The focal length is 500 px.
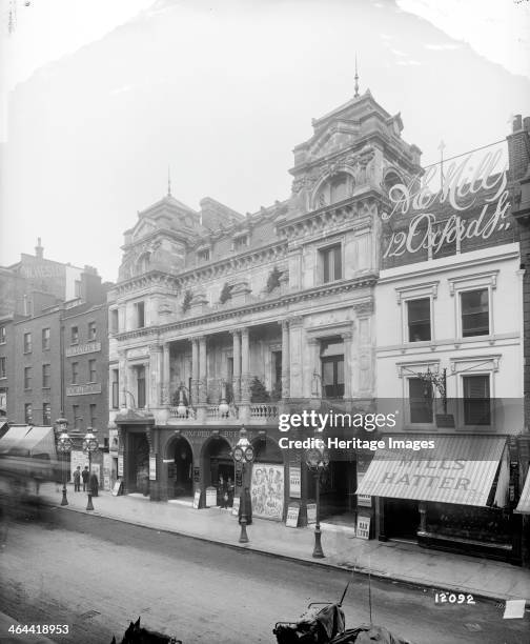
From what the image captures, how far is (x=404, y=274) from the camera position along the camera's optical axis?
16234 millimetres

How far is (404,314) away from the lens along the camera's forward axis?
634 inches

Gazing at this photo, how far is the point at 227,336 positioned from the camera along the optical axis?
84.3 feet

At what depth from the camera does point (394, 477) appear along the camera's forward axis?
1520cm

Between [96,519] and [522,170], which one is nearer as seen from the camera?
[522,170]

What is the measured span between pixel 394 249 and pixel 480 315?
3.30 m

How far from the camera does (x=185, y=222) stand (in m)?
28.7

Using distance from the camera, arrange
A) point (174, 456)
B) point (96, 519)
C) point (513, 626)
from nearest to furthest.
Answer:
point (513, 626) < point (96, 519) < point (174, 456)

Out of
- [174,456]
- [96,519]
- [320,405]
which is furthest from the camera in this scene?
[174,456]

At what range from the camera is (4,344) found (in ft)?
72.0

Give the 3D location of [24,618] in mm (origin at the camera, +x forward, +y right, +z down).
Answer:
(10758, -5156, 6352)

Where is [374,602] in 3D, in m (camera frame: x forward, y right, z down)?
(12.13, 2.66, 6.78)

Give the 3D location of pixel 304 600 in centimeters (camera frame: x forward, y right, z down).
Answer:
(1225, 96, 680)

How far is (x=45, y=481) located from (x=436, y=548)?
1986 centimetres

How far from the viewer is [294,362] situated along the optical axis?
21.3 m

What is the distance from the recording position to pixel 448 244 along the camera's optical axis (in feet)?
49.4

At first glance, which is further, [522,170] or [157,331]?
[157,331]

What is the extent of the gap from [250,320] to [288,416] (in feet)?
21.9

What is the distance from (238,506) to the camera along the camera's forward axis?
2267cm

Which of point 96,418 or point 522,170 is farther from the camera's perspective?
point 96,418

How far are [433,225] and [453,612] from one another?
32.4 ft

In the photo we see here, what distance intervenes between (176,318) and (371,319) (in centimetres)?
1244

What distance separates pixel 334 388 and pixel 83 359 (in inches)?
612
